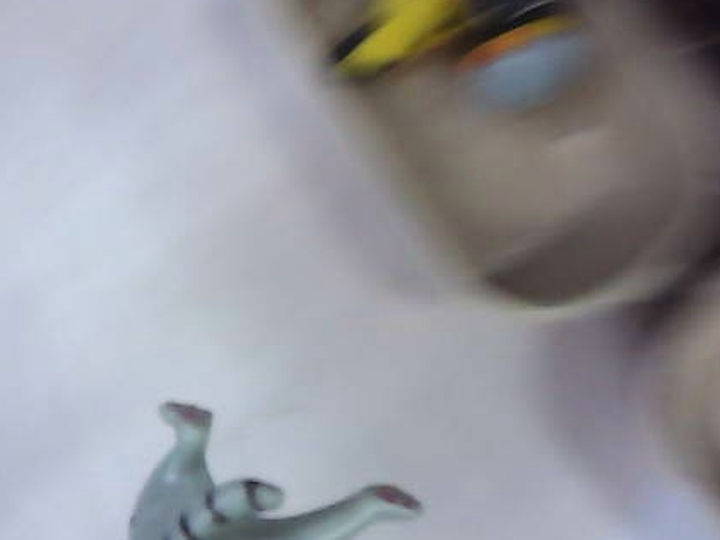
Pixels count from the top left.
camera-to-surface at (113, 241) distance (m) ... 0.307
spatial distance the surface at (418, 234) to the surface at (175, 340) (m) ... 0.107
distance camera to the surface at (440, 260) (m) ... 0.319
viewer distance to the surface at (672, 38) (m) ... 0.289
the surface at (418, 234) camera distance (m) ... 0.320
